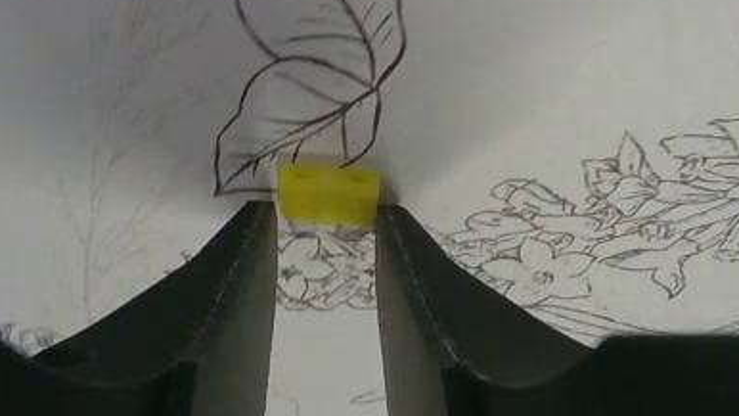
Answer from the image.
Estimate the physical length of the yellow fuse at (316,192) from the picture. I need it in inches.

0.7

